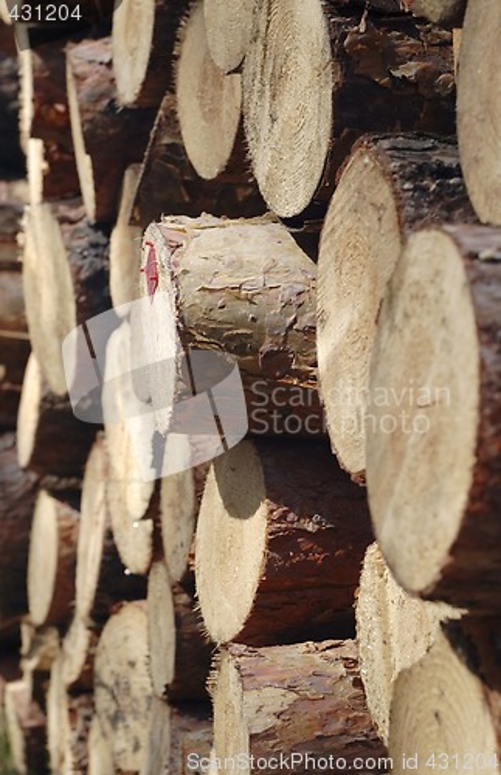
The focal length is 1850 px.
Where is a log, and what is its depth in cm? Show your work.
Pixel: (371, 259)
Edge pixels: (343, 467), (408, 135)
Apparent span = sqrt((408 - 343)**2 + (467 - 135)**2) = 338 px
Physical span ~ 20.0 cm
Distance = focal length * physical span / apparent span = 1850 * 20.0 / 338 = 109.5 cm
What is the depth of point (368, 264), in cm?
108.2
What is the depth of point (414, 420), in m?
0.947
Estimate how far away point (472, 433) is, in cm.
89.1
